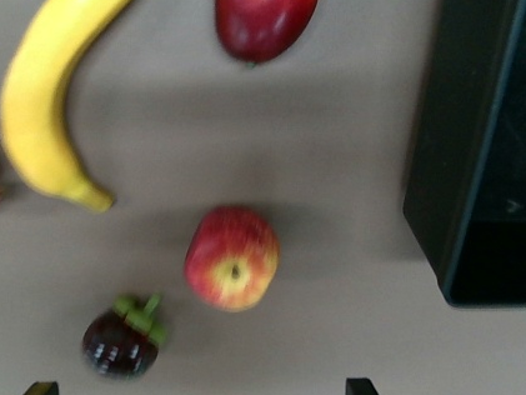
Determine the physical width of the apple at (234, 251). In inches, please. Digits only. 2.5
Guess how far the apple at (234, 251) is from the lens. In inches, please. Digits only. 13.3
